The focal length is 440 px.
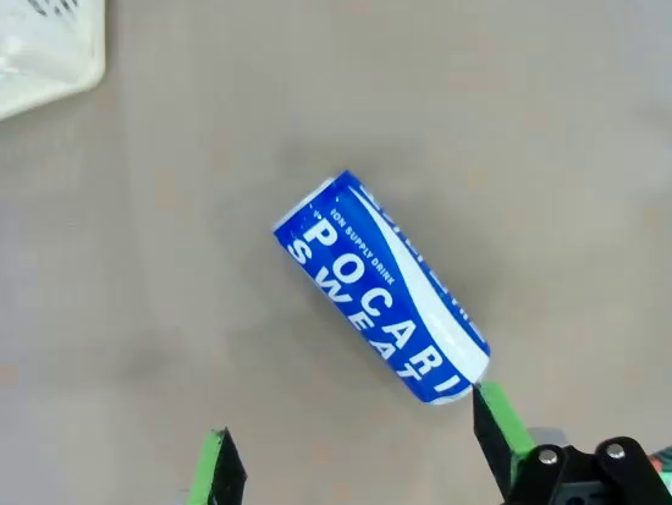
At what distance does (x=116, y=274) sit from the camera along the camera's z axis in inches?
10.37

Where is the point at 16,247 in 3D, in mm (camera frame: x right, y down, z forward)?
(-228, -8, 258)

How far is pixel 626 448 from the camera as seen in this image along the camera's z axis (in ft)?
0.276

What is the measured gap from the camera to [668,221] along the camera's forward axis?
0.905 feet

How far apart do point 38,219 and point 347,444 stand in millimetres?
267

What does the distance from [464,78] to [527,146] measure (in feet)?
0.193

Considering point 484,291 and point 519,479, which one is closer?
point 519,479

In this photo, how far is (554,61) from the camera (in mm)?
257

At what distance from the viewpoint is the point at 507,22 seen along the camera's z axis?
252mm

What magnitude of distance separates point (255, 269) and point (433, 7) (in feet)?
0.659

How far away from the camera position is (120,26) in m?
0.237

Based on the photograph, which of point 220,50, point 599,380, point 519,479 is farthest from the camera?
point 599,380

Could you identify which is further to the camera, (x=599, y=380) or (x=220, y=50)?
(x=599, y=380)

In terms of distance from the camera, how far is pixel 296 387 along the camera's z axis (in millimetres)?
278

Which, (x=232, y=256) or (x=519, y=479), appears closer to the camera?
(x=519, y=479)

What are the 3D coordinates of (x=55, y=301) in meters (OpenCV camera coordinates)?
(-0.196, 0.030, 0.264)

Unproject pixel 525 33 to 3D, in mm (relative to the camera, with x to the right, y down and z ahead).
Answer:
(126, -149, 253)

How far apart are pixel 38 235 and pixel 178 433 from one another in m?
0.171

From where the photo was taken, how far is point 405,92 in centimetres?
25.6

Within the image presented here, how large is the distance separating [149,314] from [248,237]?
8.4 centimetres

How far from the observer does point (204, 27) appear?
0.799ft

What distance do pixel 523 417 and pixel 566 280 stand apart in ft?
0.347

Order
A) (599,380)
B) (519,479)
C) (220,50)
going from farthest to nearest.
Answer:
1. (599,380)
2. (220,50)
3. (519,479)
